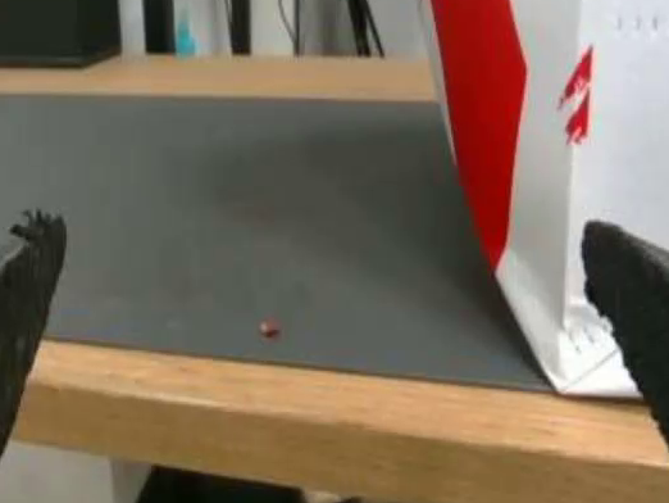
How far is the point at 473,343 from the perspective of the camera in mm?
279

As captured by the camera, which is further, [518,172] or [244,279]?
[244,279]

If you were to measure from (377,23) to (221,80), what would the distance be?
2.524 metres

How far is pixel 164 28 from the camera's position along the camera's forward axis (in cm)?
105.1

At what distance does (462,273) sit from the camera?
32.7 centimetres

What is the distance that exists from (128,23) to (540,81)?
103.6 centimetres

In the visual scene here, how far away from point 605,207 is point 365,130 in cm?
31.1

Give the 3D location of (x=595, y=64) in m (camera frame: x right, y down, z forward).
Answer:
(0.091, -0.049, 0.227)

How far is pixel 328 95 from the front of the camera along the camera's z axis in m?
0.642

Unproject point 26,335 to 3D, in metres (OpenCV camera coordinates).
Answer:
(-0.055, 0.011, 0.106)

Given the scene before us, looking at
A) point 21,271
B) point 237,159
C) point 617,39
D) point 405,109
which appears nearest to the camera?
point 21,271

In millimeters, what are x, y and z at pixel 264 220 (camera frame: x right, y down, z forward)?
(-44, -15, 378)

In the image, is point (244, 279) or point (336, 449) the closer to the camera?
point (336, 449)

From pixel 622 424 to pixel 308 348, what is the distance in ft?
0.404

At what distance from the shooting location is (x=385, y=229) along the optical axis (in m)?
0.370

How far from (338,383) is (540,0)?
13.2 centimetres

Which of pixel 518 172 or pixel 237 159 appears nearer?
pixel 518 172

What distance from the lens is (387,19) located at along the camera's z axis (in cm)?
309.8

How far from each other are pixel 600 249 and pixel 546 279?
5.15 inches

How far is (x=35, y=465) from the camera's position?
1.160 meters

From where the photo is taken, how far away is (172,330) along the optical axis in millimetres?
280

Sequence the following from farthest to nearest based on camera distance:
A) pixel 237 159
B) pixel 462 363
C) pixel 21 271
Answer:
1. pixel 237 159
2. pixel 462 363
3. pixel 21 271

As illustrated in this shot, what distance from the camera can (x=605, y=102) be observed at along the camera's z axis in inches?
9.01
